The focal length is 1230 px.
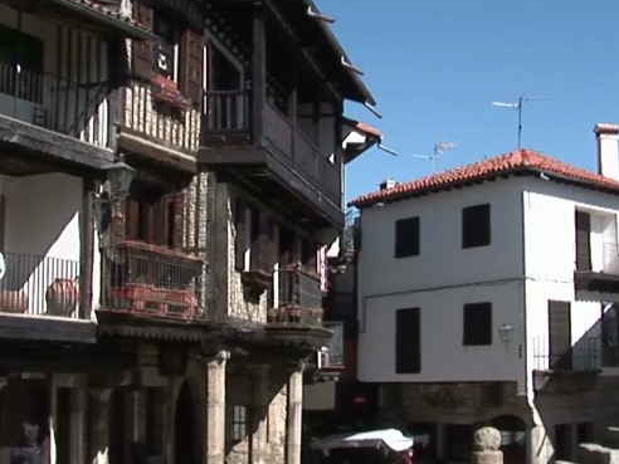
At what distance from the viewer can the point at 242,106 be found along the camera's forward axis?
21699 mm

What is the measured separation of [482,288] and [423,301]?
234 cm

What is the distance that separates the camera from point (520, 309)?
32.0 m

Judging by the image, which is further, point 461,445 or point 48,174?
point 461,445

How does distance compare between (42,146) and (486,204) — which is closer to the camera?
(42,146)

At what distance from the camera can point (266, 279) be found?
23234mm

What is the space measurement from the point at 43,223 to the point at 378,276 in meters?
18.7

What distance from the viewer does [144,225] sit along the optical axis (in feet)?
67.7

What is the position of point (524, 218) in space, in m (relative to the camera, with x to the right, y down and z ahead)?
(5.67, -0.37, 32.28)

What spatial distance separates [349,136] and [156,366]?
473 inches

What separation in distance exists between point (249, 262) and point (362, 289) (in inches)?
545

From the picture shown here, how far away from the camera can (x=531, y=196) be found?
107ft

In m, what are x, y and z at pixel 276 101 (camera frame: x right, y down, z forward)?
(-0.71, -2.81, 26.43)

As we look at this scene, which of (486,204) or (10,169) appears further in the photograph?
(486,204)

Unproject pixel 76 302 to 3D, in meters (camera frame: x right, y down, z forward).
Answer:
(-3.46, 1.05, 18.33)

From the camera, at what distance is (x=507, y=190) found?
32.8 metres

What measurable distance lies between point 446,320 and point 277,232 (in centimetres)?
1013

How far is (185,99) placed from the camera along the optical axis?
2085 cm

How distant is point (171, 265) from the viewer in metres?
20.1

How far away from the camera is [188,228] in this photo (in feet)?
68.6

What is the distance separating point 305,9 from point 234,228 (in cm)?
421
